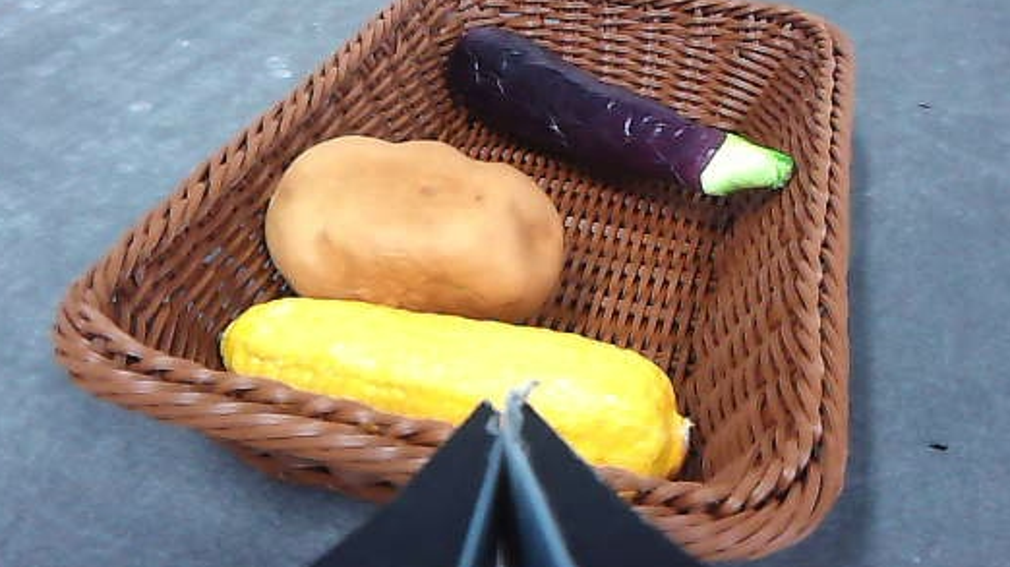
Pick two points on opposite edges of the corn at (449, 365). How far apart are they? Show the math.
Real size ≈ 12.5 cm
Endpoints: (244, 313), (690, 426)
Apparent size = √((690 − 244)² + (426 − 313)²) = 460 px
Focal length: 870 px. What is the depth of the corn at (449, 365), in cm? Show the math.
Distance = focal length × real size ÷ apparent size = 870 × 12.5 ÷ 460 = 23.6 cm
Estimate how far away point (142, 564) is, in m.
0.228
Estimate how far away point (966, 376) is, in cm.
29.8
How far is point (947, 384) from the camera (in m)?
0.295
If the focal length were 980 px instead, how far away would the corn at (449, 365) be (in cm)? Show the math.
Distance = focal length × real size ÷ apparent size = 980 × 12.5 ÷ 460 = 26.6 cm
